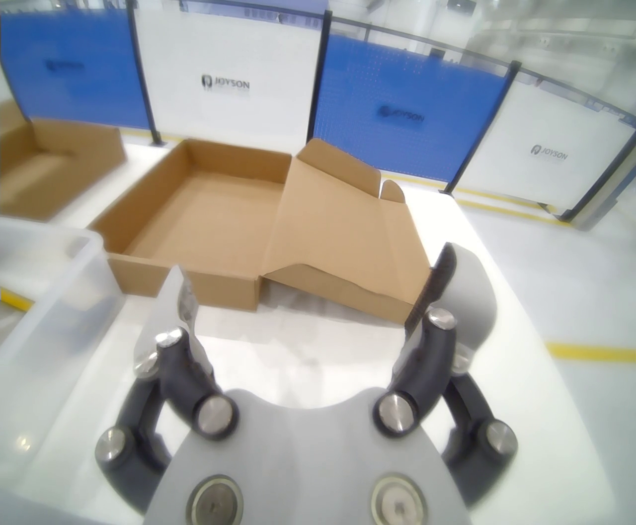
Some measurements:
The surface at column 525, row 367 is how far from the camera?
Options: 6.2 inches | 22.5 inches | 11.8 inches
11.8 inches

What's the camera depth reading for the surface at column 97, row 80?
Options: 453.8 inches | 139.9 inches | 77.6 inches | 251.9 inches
77.6 inches

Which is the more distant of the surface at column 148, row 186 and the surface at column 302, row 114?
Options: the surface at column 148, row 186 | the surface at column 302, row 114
the surface at column 302, row 114

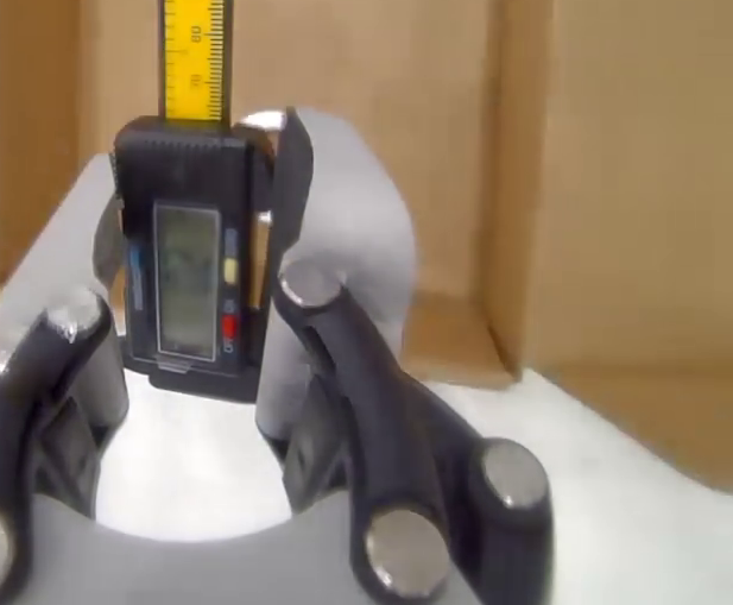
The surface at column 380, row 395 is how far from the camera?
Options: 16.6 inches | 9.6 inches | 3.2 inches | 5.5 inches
3.2 inches

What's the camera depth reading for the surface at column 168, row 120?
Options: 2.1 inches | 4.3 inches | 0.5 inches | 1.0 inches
4.3 inches

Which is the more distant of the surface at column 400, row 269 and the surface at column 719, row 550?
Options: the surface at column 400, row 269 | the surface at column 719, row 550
the surface at column 719, row 550

